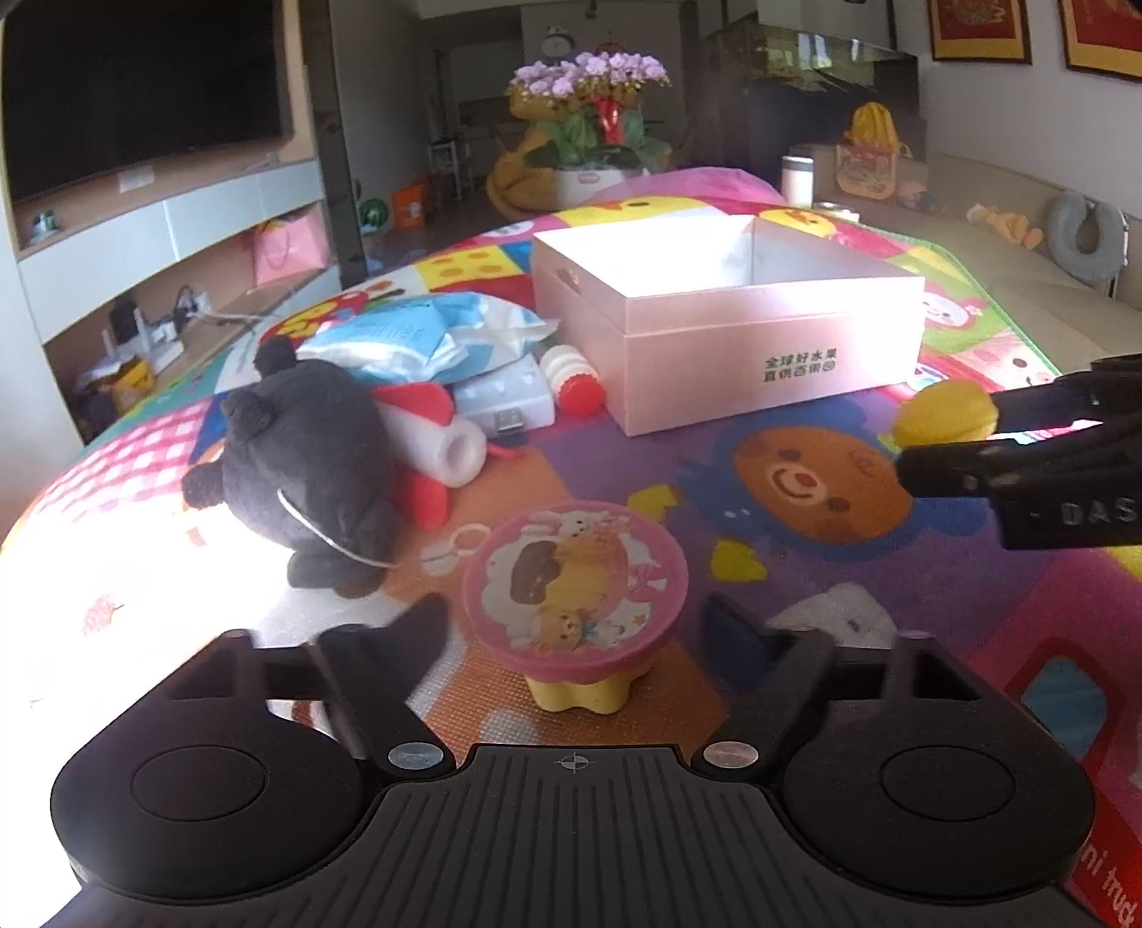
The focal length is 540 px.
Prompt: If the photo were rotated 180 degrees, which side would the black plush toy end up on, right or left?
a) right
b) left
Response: a) right

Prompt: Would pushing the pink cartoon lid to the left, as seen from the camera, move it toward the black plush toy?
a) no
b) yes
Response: b) yes

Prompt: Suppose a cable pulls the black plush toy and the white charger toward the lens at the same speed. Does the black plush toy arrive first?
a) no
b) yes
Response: b) yes

